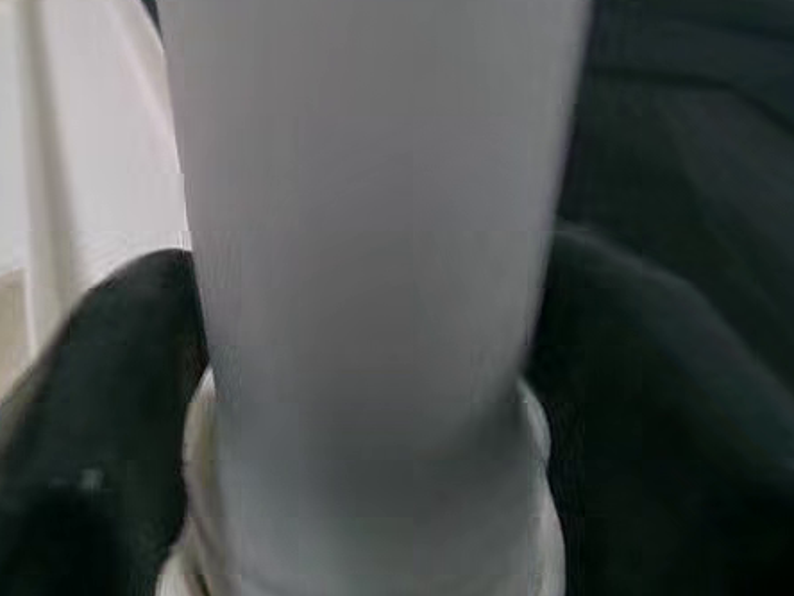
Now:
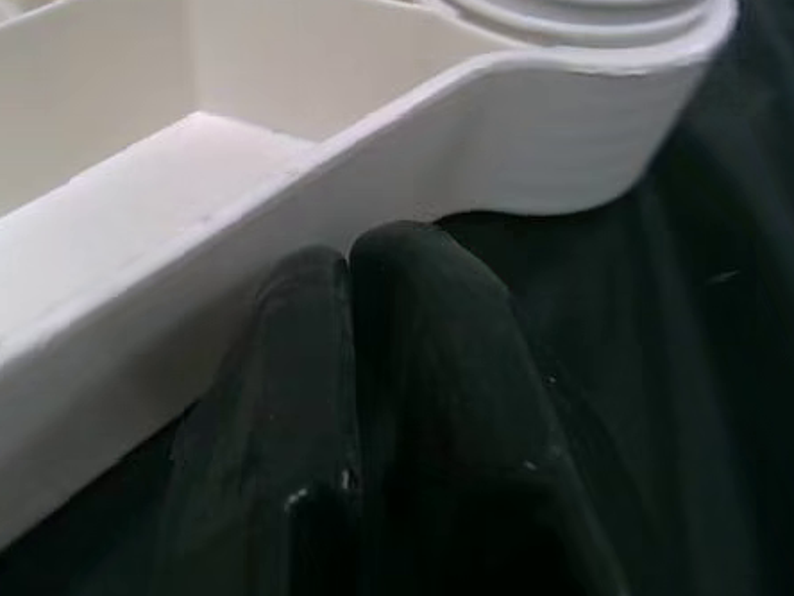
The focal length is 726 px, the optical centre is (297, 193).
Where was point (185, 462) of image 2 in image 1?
on the gripper
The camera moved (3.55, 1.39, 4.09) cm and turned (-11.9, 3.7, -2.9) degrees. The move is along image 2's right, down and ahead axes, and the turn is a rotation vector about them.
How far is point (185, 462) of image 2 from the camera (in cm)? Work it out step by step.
Same point in image 1: it moves with the camera, so can't triangulate
Depth: about 6.3 cm
